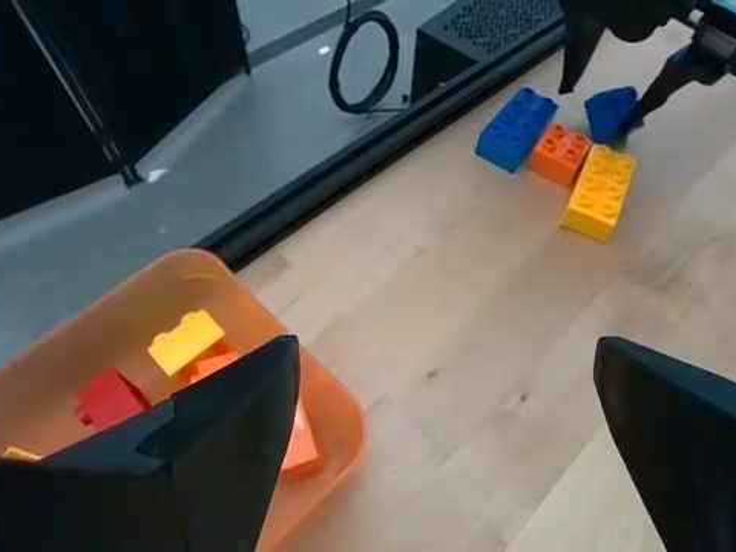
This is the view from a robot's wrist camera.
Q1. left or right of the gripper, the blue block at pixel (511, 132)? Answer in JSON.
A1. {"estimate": "right"}

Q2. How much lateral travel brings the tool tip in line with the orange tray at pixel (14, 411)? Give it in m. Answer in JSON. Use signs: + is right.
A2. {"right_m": -0.174}

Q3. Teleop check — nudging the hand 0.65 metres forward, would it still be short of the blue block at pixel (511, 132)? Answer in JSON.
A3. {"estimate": false}

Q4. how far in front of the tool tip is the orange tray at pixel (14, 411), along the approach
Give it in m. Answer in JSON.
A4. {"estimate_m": 0.079}

